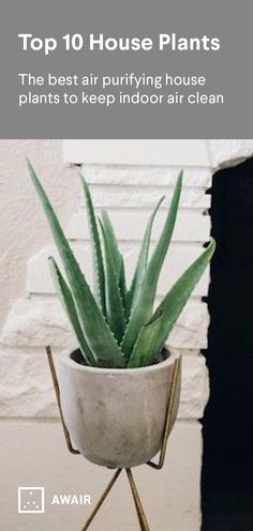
### What's the z-distance of the pointed green leaf at (82, 291) from the camera?
a) 6 ft b) 4 ft c) 3 ft d) 10 ft
b

### What size is the pointed green leaf at (82, 291) along its longest edge?
a) 1 ft b) 2 ft
a

